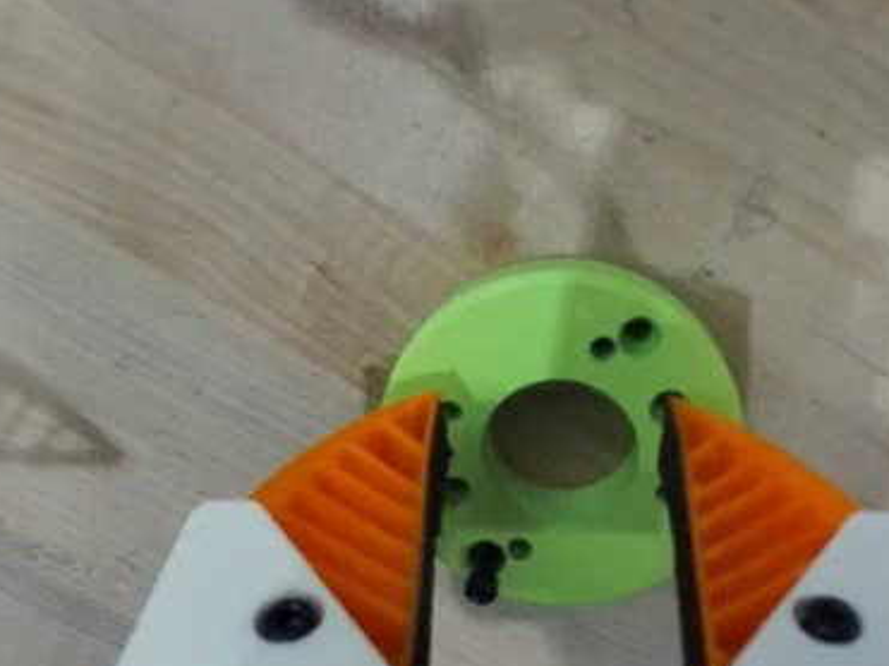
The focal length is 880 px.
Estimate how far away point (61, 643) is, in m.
0.261
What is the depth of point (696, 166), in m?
0.206
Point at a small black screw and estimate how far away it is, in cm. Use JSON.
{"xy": [827, 616], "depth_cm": 9.7}
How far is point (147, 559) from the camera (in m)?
0.250
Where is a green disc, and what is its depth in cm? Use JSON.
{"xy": [566, 319], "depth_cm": 19.9}
